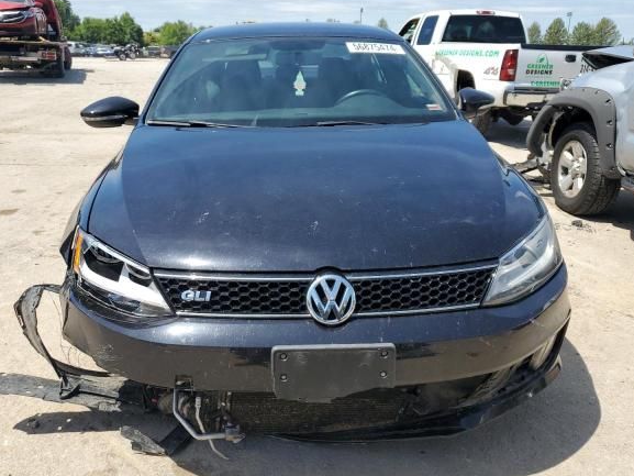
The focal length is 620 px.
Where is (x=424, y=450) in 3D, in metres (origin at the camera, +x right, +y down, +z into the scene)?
(0.44, 0.87, 2.56)

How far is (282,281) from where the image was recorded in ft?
6.78

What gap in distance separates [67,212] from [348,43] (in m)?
3.18

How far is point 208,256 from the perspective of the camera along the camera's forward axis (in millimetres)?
2108

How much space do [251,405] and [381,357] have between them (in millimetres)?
538

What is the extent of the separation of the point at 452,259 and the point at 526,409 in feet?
3.56

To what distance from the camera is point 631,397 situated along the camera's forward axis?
9.67 ft

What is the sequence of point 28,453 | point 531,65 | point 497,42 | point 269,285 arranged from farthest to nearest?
point 497,42 → point 531,65 → point 28,453 → point 269,285

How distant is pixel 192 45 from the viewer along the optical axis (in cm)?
398

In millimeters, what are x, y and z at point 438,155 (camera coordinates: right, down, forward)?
(542, -366, 2769)

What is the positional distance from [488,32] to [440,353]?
10209 mm

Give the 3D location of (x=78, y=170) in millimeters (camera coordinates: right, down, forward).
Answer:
(-2830, -796, 7390)

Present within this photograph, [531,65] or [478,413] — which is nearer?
[478,413]

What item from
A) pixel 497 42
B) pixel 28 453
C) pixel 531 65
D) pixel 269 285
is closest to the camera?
pixel 269 285

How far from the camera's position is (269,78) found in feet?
11.6

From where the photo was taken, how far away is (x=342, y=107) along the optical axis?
338 centimetres

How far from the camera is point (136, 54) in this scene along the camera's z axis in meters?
70.5

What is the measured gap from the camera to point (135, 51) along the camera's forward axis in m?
69.9

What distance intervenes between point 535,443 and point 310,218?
1.36 metres

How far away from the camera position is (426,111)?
3.41 metres

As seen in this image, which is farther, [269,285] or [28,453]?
[28,453]

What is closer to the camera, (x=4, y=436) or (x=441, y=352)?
(x=441, y=352)

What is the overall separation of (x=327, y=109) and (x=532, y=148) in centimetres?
386
